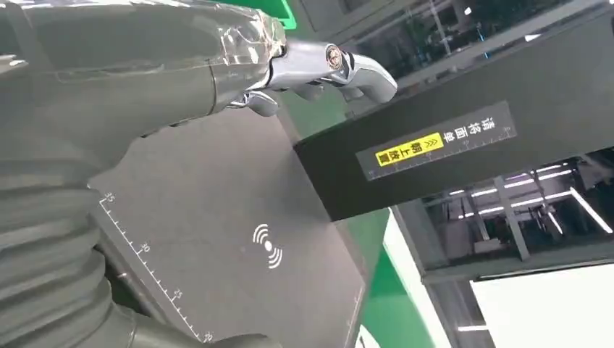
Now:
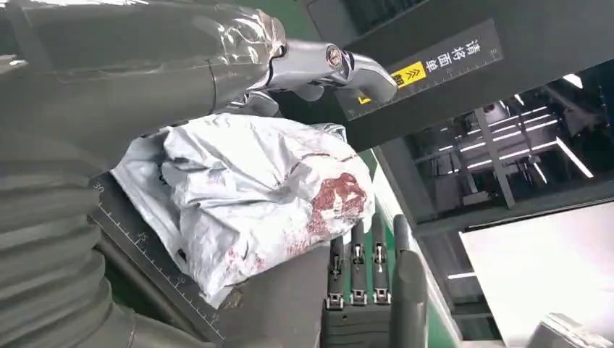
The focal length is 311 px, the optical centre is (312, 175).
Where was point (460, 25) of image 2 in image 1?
[476, 103]
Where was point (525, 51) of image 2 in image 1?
[538, 130]
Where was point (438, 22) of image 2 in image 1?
[455, 100]
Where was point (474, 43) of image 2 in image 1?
[489, 120]
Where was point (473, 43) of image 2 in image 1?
[488, 120]
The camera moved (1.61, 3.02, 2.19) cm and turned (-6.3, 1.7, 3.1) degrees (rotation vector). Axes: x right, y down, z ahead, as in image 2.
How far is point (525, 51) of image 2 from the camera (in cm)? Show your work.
In image 1: (538, 130)
Lens distortion: small
Corrected for the turn = (538, 130) rotated by (6.3, -1.7, -3.1) degrees = (526, 84)
Shift in y = 84 − 51 = 33 px
Pixels from centre = 84 − 175 = -91 px
Depth = (focal length × move down − pixels from centre × move ahead) / shift = (311 × 3.02 − (-91) × 2.19) / 33 = (939.22 − (-199.29)) / 33 = 1138.51 / 33 = 34.5 cm
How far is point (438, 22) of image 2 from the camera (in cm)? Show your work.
In image 1: (455, 100)
Lens distortion: small
Corrected for the turn = (455, 100) rotated by (6.3, -1.7, -3.1) degrees = (443, 56)
Shift in y = 56 − 22 = 34 px
Pixels from centre = 56 − 175 = -119 px
Depth = (focal length × move down − pixels from centre × move ahead) / shift = (311 × 3.02 − (-119) × 2.19) / 34 = (939.22 − (-260.61)) / 34 = 1199.83 / 34 = 35.3 cm
